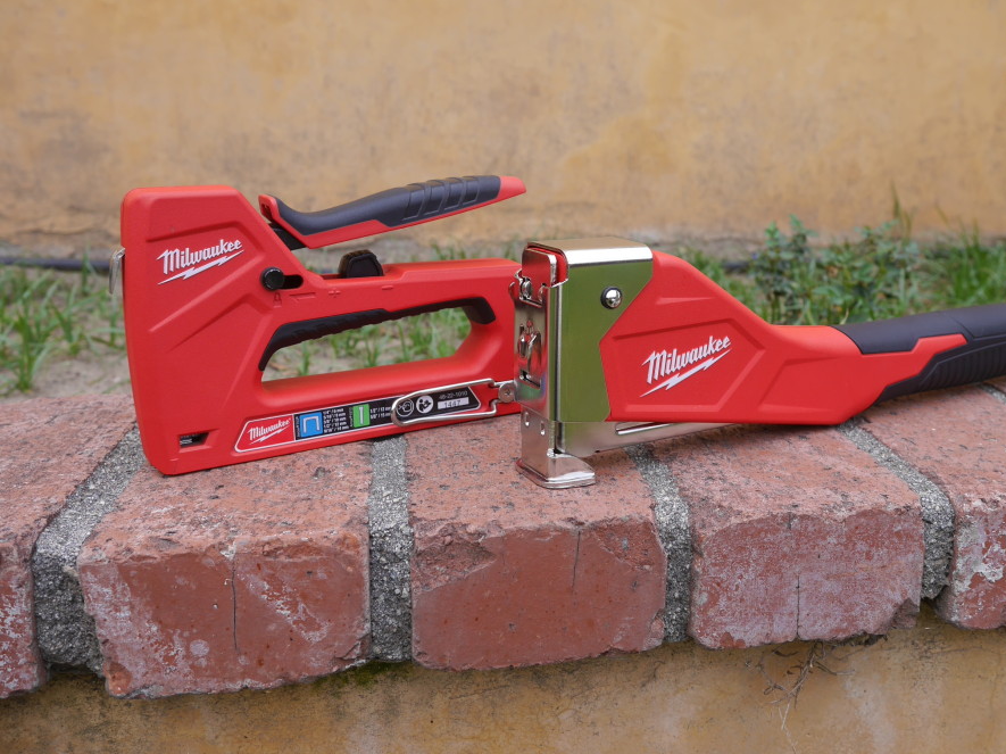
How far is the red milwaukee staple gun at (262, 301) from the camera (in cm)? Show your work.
Opposite edges: (124, 324), (513, 324)
Real size ≈ 18.4 cm
Size in pixels = 513 - 124 = 389 px
Focal length ≈ 940 px
Distance = focal length × real size / size in pixels = 940 × 18.4 / 389 = 44.5 cm
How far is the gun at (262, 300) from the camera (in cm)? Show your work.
Opposite edges: (123, 323), (514, 323)
Real size ≈ 18.5 cm
Size in pixels = 514 - 123 = 391 px
Distance = focal length × real size / size in pixels = 940 × 18.5 / 391 = 44.5 cm
